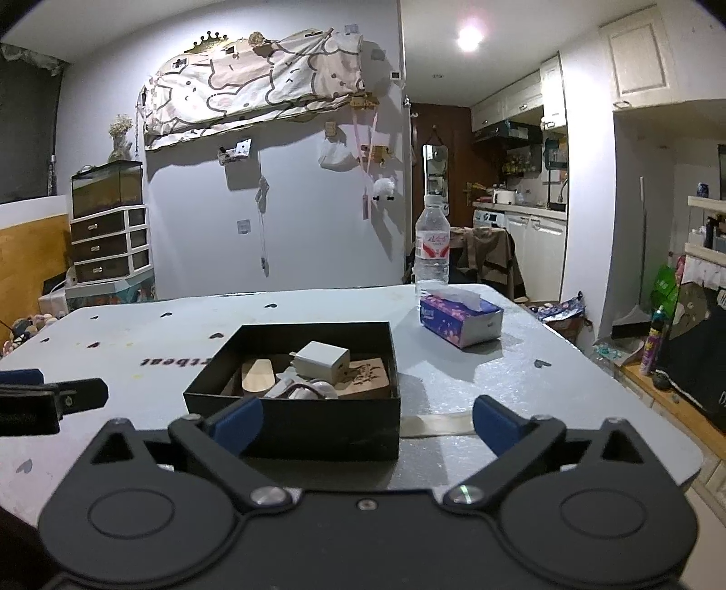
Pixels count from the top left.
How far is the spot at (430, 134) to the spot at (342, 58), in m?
2.317 m.
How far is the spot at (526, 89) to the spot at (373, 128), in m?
1.675 m.
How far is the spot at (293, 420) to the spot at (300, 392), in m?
0.085 m.
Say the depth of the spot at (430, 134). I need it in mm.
3069 mm.
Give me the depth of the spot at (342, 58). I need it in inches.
40.7 in.
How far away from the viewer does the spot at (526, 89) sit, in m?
1.923 m.
